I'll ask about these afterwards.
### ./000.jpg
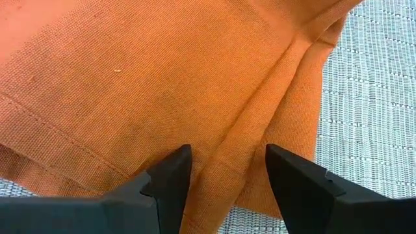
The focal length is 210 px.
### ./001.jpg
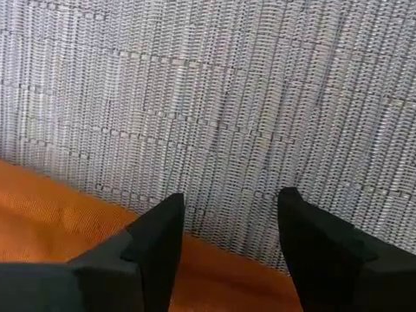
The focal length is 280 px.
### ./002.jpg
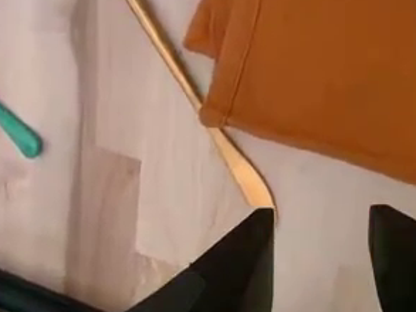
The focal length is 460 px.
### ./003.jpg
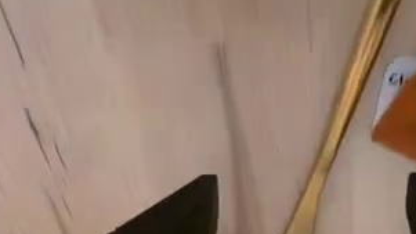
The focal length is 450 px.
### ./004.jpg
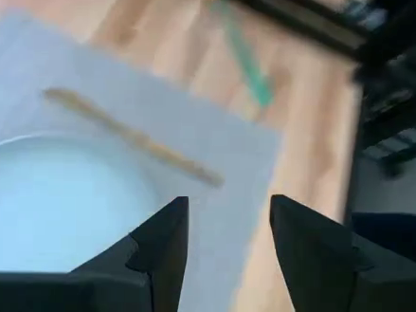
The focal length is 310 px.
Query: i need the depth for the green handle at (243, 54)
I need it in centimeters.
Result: 42.1 cm
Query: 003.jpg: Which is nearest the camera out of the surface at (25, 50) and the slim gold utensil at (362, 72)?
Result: the slim gold utensil at (362, 72)
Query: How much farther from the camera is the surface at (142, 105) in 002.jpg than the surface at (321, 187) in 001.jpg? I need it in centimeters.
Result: 18.2 cm
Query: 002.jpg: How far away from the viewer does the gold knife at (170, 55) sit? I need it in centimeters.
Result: 25.9 cm
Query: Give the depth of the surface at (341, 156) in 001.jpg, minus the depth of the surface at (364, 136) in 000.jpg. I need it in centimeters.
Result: -4.1 cm
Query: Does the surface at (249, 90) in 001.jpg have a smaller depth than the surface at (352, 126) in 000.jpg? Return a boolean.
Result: true
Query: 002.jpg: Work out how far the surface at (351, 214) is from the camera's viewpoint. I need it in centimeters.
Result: 24.3 cm
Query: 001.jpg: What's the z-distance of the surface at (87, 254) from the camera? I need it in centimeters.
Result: 6.0 cm
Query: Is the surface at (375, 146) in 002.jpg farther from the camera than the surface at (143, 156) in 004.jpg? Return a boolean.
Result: false
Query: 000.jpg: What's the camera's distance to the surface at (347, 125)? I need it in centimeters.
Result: 13.6 cm
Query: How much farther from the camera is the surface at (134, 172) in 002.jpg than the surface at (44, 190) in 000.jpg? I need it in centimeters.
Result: 20.7 cm
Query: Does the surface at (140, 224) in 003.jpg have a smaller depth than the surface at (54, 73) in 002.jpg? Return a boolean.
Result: true
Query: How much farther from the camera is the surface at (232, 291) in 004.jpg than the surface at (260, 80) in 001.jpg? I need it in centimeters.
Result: 21.6 cm
